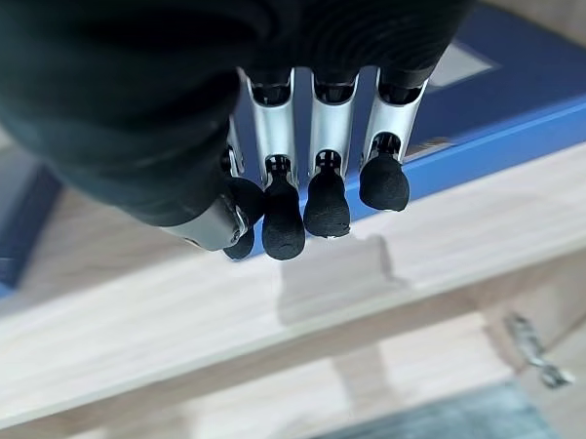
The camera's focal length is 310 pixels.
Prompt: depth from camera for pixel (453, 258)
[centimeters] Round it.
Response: Approx. 23 centimeters

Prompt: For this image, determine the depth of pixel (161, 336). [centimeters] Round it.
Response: Approx. 24 centimeters

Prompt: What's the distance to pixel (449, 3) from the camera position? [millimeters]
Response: Approx. 68 millimeters

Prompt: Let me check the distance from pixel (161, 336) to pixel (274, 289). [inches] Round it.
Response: Approx. 4 inches

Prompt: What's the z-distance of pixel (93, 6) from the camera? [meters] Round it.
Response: Approx. 0.04 meters

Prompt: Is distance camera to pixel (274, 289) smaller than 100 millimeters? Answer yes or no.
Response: No

